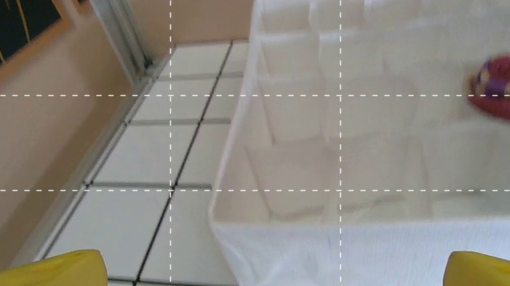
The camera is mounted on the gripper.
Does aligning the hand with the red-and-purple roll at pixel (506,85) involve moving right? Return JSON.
{"value": true}
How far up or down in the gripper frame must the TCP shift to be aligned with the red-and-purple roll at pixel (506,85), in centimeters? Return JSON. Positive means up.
{"up_cm": 0.4}
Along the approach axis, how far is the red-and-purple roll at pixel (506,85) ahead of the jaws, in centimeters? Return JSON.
{"value_cm": 15.9}
